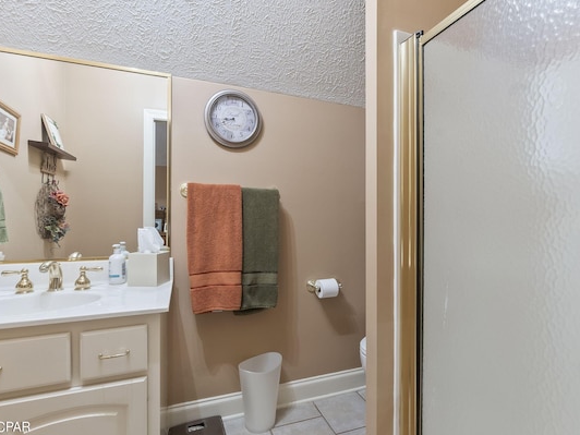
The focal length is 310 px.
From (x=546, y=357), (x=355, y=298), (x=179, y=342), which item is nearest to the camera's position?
(x=546, y=357)

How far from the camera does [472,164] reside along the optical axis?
0.82 metres

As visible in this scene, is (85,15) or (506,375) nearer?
(506,375)

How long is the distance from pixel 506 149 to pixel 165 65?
150 centimetres

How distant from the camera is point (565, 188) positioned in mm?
615

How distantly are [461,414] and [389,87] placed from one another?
40.0 inches

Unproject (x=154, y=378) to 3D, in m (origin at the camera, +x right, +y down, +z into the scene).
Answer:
(-0.46, 0.54, 1.05)

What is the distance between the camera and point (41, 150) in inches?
54.0

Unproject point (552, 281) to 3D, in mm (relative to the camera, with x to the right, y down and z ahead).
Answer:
(565, 139, 638)

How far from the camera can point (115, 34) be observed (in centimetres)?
138

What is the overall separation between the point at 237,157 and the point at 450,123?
1081 mm

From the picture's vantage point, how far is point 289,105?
1746 millimetres

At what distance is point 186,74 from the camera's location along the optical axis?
61.1 inches

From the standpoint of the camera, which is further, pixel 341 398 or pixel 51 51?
pixel 341 398

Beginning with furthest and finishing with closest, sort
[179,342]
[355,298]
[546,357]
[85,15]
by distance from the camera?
[355,298], [179,342], [85,15], [546,357]

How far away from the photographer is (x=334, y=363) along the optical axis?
73.4 inches

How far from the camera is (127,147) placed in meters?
1.49

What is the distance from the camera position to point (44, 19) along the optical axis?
1290mm

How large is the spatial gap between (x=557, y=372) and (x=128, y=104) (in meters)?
1.81

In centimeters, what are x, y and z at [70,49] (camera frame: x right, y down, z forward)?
(-97, -74, 139)

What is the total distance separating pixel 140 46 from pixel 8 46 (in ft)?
1.67

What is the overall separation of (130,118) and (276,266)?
3.36 ft

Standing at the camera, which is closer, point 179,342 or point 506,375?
point 506,375
